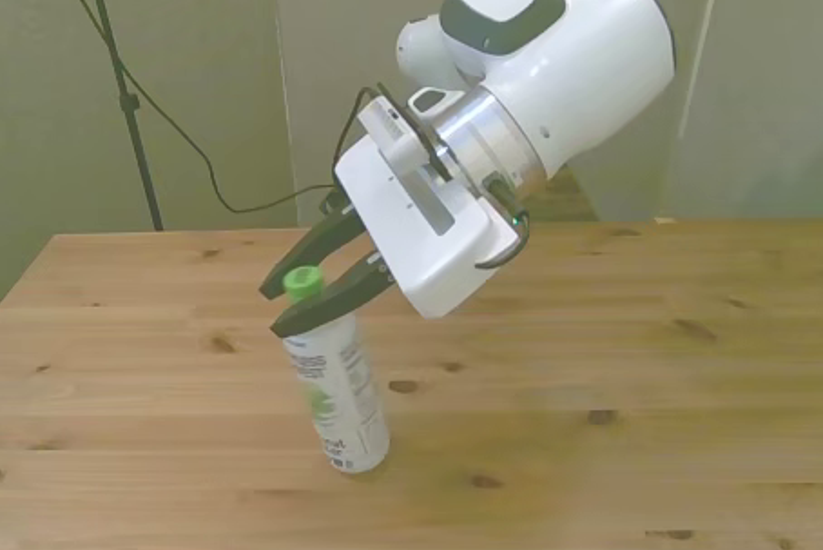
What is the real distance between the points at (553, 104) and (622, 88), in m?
0.047
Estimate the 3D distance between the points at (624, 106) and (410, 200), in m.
0.158
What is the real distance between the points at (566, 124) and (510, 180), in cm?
5.2
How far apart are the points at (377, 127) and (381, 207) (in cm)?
9.6
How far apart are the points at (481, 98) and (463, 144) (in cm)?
3.5
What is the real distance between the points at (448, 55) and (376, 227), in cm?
15.3
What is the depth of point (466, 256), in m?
0.444
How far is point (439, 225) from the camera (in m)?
0.472
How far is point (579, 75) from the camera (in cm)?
46.7
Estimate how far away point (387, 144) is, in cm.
57.3
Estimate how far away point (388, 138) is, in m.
0.572
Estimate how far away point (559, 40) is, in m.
0.477
